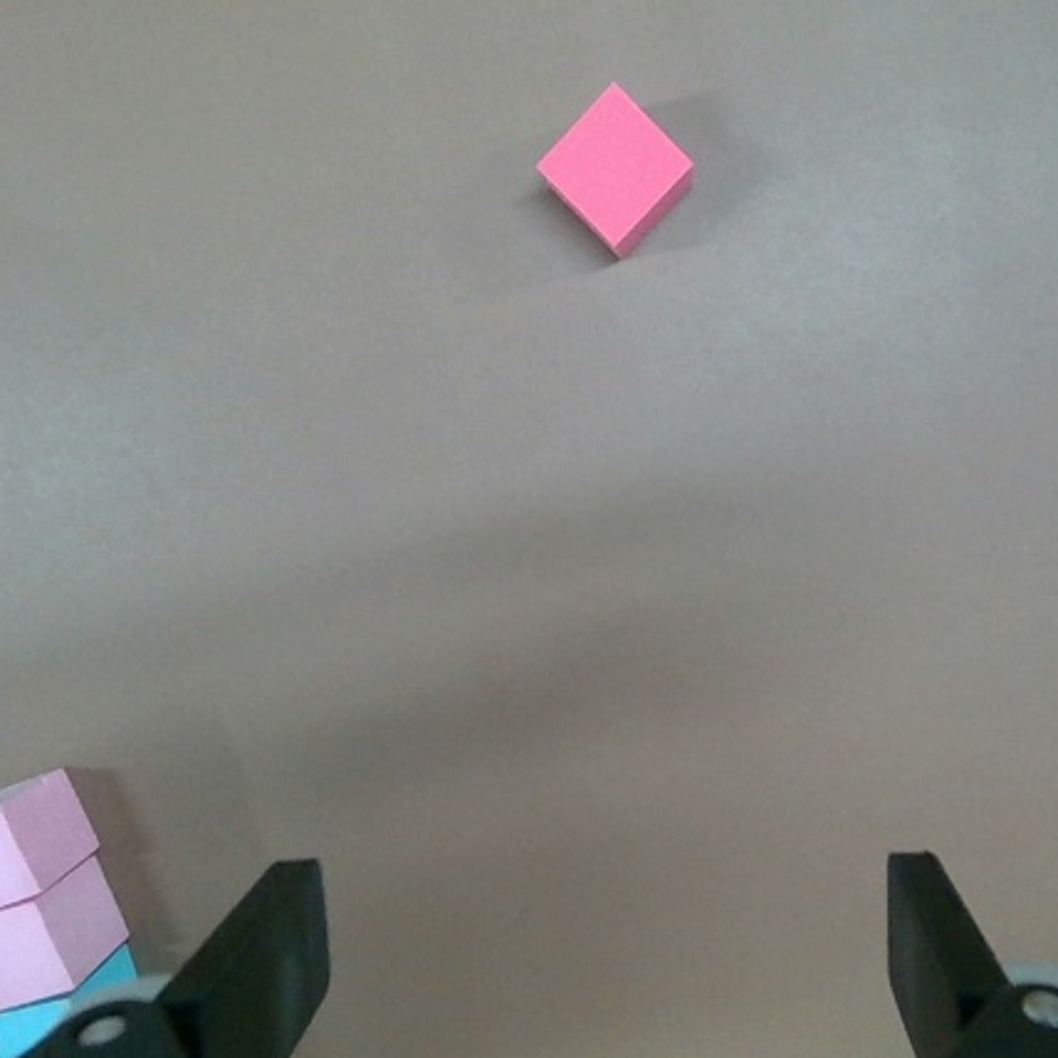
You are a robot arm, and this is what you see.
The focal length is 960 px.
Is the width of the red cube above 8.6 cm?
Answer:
no
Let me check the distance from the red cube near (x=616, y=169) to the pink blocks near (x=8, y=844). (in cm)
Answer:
52.0 cm
